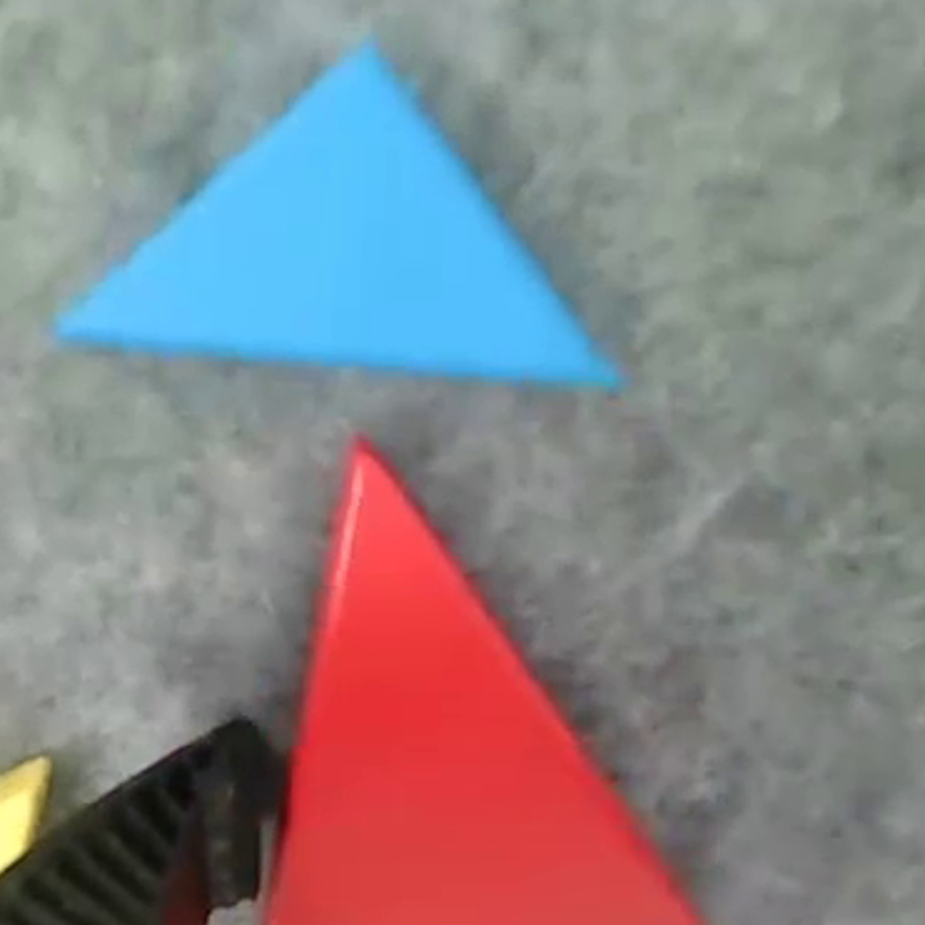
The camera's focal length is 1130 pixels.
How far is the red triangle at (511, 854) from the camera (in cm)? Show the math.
Actual size ≈ 4.0 cm
Opposite edges: (291, 815), (674, 884)
Size in pixels = √((674 - 291)² + (884 - 815)²) = 389 px
Depth = focal length × actual size / size in pixels = 1130 × 4.0 / 389 = 11.6 cm
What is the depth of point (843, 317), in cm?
10.4
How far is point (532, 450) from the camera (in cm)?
10.7
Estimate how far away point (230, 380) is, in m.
0.104
